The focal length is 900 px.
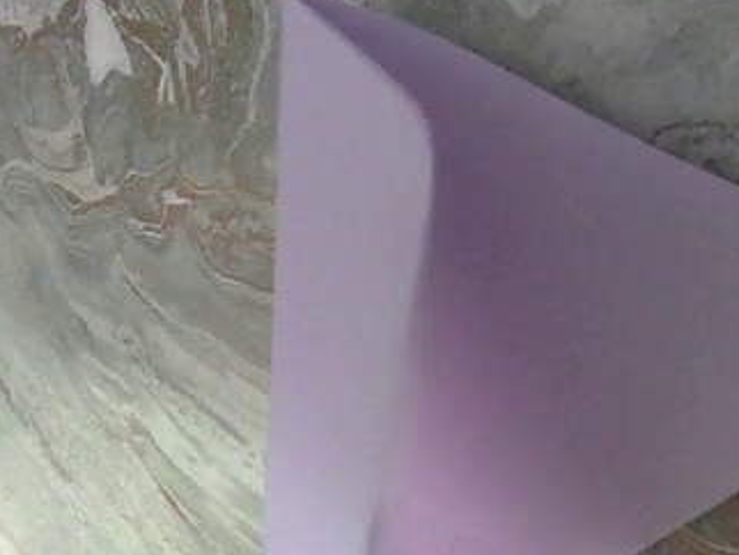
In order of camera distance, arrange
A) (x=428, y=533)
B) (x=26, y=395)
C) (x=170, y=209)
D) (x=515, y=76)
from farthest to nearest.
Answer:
(x=26, y=395) > (x=170, y=209) > (x=428, y=533) > (x=515, y=76)

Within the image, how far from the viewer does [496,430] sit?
0.401 feet

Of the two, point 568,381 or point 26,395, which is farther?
point 26,395

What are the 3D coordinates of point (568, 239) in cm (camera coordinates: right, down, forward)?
(2.3, -0.4, 10.5)

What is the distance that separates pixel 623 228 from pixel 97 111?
0.139m

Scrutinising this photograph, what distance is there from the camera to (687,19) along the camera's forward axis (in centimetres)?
8.8

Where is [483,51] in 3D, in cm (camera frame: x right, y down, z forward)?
(1.3, -2.7, 10.9)

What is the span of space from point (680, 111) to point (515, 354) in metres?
0.038

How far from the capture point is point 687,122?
0.090 metres

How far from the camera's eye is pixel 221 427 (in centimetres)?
19.3

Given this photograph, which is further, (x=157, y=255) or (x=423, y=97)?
(x=157, y=255)

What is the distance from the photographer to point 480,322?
0.387ft

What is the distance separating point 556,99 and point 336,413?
7.6 cm

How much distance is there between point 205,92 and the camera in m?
0.162

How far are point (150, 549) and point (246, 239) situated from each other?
12.9 cm

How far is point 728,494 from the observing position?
0.317 feet

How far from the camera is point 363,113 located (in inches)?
5.07

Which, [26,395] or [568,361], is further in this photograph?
[26,395]

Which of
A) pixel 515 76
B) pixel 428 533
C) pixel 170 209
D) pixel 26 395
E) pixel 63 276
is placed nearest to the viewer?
pixel 515 76

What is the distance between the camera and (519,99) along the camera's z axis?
0.346ft

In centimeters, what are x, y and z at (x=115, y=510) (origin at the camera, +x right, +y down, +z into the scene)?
(-7.7, 7.1, 26.7)

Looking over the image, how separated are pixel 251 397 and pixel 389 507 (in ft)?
0.140

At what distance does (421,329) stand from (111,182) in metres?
0.105
